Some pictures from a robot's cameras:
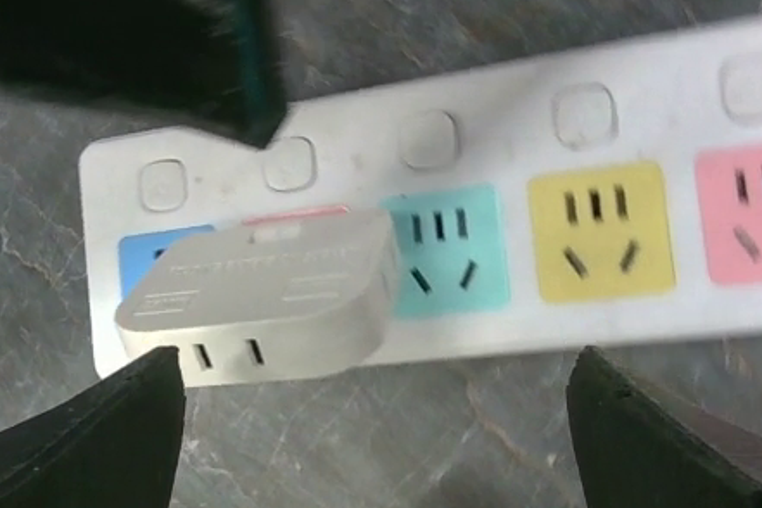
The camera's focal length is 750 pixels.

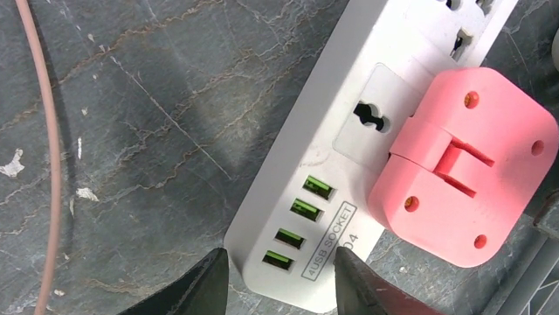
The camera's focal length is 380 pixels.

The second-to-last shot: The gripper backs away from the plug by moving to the right.
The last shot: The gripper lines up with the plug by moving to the right.
